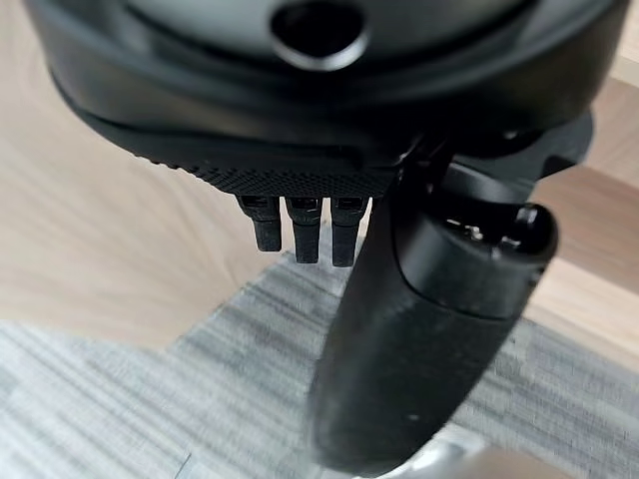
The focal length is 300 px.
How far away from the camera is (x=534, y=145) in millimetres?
53

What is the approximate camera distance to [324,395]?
0.278 ft

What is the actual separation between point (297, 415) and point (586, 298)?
494 mm

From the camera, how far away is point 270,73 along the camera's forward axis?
4.3 centimetres

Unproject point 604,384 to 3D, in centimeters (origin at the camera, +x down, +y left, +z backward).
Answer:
(21.6, -43.6, -48.4)

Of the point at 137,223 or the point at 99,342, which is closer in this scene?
the point at 137,223

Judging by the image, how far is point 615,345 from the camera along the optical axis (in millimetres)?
500

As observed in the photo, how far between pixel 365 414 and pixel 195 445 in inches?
20.10

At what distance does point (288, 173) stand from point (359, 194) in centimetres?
2.2

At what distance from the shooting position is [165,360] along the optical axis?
509 millimetres

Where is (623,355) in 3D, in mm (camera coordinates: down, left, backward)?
(174, -478, -495)

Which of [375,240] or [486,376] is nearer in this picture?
[375,240]

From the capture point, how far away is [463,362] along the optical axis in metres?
0.064

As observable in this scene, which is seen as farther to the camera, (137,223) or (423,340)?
(137,223)

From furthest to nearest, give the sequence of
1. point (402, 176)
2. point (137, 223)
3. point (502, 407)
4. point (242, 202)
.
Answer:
1. point (502, 407)
2. point (137, 223)
3. point (242, 202)
4. point (402, 176)

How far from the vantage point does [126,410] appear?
0.480m

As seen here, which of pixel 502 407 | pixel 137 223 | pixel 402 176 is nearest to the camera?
pixel 402 176

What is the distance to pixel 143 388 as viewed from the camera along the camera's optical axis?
49.2cm

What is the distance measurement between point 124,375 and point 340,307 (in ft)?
1.901

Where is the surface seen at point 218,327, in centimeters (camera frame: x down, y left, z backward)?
(13.5, 20.3, -52.9)

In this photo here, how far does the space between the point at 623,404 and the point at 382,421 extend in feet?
2.071

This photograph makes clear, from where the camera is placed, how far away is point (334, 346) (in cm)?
8.0
